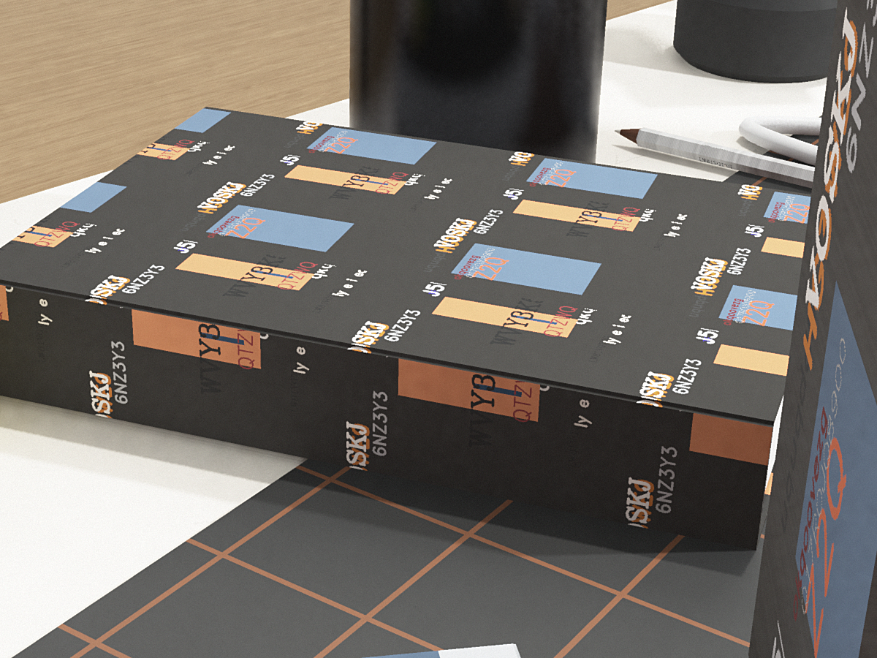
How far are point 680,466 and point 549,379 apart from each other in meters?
0.04

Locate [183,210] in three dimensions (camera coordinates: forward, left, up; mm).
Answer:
(459, 69, 32)

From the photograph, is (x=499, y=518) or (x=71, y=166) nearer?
(x=499, y=518)

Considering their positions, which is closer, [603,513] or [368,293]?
[603,513]

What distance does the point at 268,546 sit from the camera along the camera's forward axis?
1.224 ft

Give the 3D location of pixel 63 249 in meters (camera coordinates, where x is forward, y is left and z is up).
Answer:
(0.433, 0.096, 0.020)

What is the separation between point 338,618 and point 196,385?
8.4 centimetres

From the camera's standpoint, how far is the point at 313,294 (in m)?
0.41

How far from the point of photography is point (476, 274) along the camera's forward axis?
427 millimetres

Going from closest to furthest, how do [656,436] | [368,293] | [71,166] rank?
[656,436] → [368,293] → [71,166]

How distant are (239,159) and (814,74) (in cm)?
28.6

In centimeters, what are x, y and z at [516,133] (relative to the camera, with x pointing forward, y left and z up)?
(54.4, -2.5, 6.3)

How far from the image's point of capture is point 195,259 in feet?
1.41

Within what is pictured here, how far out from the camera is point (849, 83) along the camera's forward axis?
0.874 feet

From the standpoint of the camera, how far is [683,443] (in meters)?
0.37

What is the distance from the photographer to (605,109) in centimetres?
64.9

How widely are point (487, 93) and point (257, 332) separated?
0.555 feet

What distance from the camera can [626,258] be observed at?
1.439ft

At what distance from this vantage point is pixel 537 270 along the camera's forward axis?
0.43 m

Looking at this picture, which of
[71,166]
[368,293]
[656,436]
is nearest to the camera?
[656,436]

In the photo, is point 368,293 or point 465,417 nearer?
point 465,417

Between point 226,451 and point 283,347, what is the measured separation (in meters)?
0.03

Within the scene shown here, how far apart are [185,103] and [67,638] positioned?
9.964 feet
